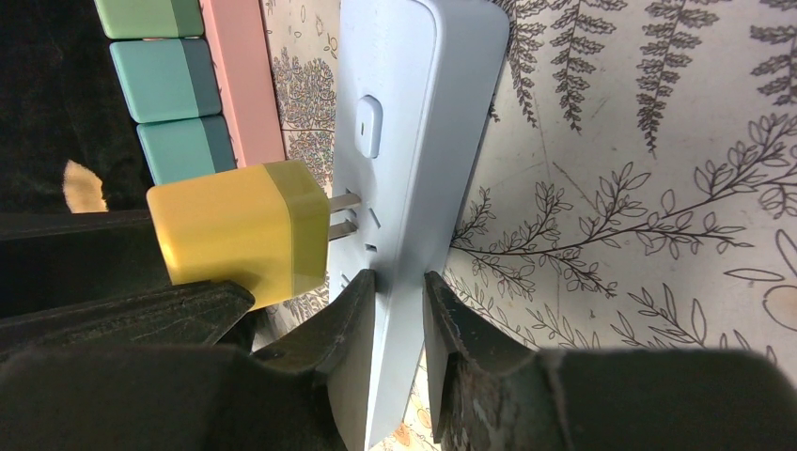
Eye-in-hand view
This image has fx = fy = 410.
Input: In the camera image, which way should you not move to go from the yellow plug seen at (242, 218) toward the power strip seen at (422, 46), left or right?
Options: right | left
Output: left
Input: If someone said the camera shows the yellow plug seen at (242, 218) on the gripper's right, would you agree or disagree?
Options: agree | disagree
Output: disagree
